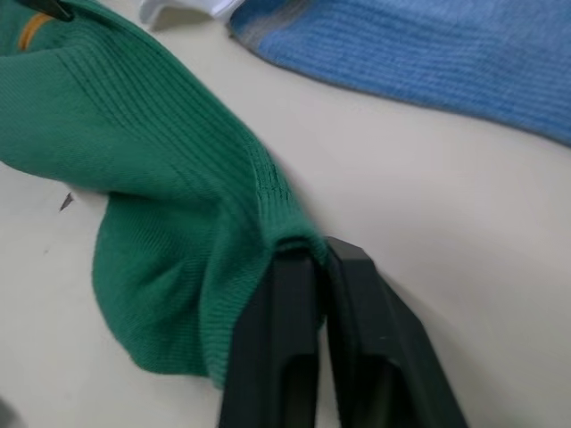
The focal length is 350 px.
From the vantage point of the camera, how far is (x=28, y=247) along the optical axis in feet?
0.414

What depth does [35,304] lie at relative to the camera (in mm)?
119

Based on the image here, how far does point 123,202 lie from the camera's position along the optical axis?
0.119m

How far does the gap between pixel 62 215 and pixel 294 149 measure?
8.9cm

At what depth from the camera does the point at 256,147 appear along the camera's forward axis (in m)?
0.117

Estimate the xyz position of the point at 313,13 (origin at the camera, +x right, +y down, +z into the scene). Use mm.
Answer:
(11, -77, 135)

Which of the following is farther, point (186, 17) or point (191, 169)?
point (186, 17)

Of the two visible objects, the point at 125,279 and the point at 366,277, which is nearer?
the point at 366,277

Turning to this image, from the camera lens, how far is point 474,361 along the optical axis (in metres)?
0.098

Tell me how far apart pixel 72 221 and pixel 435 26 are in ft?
0.491

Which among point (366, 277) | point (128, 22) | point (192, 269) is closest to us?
point (366, 277)

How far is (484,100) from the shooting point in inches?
4.62

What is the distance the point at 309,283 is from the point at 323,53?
0.096m

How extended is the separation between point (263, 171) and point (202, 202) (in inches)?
0.84

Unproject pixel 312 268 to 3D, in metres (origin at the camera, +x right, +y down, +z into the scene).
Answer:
(0.006, 0.012, 0.075)

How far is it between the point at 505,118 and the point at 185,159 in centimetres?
10.8

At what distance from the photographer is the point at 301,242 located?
0.283 feet

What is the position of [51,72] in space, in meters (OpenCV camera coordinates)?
(-0.093, -0.055, 0.138)

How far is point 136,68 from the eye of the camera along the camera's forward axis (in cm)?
13.9

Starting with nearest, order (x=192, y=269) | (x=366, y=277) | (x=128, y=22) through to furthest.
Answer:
1. (x=366, y=277)
2. (x=192, y=269)
3. (x=128, y=22)

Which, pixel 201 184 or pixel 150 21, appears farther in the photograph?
pixel 150 21

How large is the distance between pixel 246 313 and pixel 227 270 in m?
0.036

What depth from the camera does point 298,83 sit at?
0.133m
